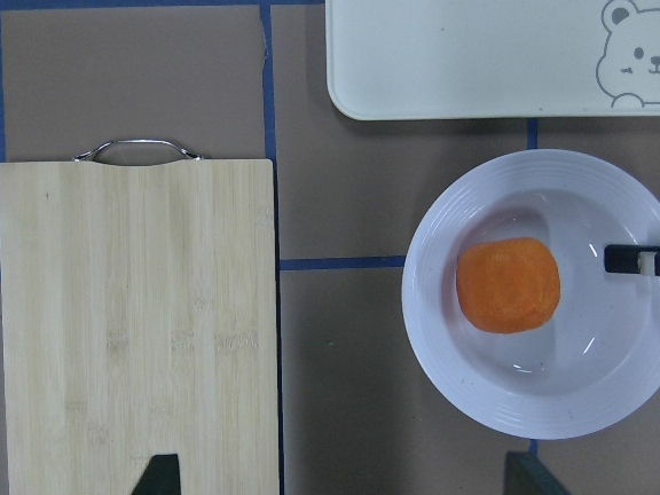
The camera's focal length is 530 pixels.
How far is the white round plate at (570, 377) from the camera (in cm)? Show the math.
Actual size ≈ 24.8 cm
Opposite edges: (531, 150), (531, 437)
Size in pixels = 437 − 150 = 287 px
Distance from the camera = focal length × actual size / size in pixels = 530 × 24.8 / 287 = 45.8 cm
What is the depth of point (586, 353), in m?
0.490
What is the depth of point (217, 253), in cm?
47.0
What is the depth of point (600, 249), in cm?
46.6
